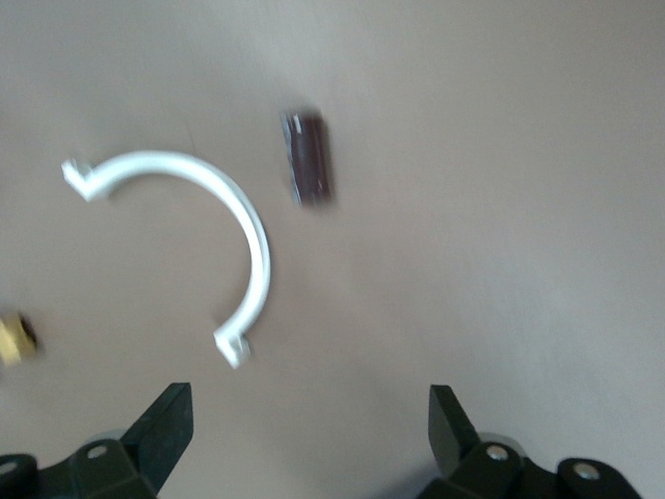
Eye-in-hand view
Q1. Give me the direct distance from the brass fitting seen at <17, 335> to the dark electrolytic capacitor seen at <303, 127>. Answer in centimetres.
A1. roughly 31.1 cm

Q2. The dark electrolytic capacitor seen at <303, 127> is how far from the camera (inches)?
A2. roughly 10.9 in

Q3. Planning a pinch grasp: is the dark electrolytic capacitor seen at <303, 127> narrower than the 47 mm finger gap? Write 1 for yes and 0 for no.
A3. 1

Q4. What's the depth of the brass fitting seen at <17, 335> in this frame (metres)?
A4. roughly 0.350 m

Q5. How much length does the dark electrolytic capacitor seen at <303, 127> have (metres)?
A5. roughly 0.064 m

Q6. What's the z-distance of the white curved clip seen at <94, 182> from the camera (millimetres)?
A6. roughly 302 mm

